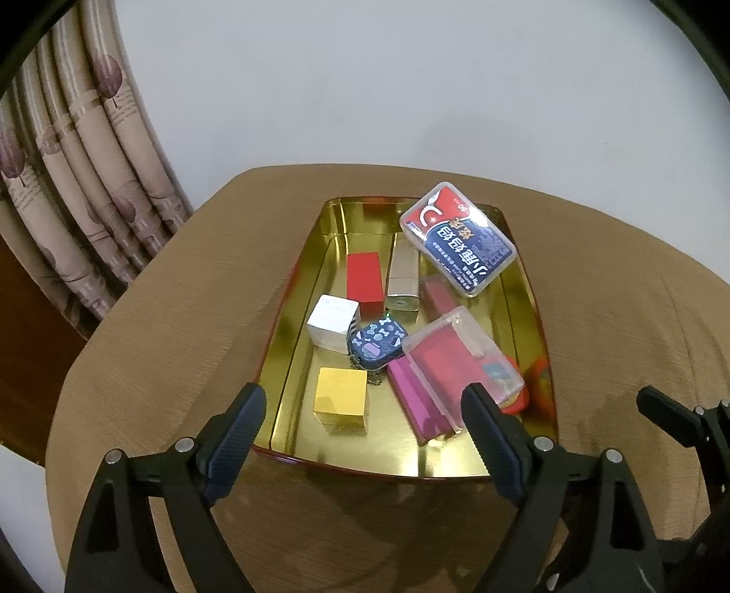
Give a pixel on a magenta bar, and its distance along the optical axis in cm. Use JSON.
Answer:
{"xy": [418, 402], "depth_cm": 17.4}

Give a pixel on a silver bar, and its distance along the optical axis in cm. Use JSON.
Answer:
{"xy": [403, 276], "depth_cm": 23.2}

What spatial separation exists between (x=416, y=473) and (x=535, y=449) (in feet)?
0.406

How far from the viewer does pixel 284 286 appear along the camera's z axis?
281 millimetres

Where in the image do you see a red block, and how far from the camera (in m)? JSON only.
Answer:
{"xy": [364, 282], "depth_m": 0.235}

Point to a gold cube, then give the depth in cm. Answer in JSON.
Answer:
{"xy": [342, 406], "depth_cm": 15.9}

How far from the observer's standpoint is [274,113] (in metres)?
0.394

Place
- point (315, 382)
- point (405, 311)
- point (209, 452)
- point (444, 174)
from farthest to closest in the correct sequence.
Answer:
point (444, 174) > point (405, 311) > point (315, 382) > point (209, 452)

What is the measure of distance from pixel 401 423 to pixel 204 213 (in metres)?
0.435

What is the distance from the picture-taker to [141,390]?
21.5cm

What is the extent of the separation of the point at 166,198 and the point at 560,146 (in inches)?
34.02

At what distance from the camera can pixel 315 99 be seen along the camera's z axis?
0.357 metres

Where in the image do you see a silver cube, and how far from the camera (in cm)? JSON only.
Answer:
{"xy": [332, 322], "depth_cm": 20.0}

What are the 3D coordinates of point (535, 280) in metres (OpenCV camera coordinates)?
(0.185, -0.030, 0.260)

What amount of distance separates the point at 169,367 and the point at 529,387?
1.044 feet

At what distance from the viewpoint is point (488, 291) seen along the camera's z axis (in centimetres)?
24.9

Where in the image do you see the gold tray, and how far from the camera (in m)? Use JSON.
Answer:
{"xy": [292, 347], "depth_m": 0.209}

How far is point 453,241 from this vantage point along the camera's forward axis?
20.7 cm

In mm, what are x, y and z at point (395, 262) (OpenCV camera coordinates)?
(29, -40, 243)

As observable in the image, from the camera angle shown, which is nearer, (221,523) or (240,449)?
(240,449)

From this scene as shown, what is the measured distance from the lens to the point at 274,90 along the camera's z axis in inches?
13.89

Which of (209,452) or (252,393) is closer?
(209,452)

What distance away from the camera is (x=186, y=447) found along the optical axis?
0.222 feet
